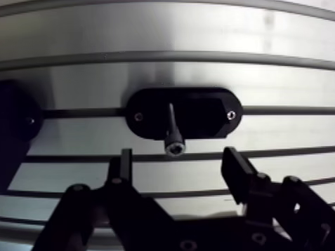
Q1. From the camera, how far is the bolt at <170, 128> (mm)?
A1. 204 mm

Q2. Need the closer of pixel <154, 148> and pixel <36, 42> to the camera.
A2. pixel <36, 42>

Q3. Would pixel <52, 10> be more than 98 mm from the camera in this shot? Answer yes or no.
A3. yes

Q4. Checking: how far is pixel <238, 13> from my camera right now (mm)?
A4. 205 mm

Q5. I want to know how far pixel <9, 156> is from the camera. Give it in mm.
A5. 194 mm

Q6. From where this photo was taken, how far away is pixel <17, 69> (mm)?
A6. 206 mm

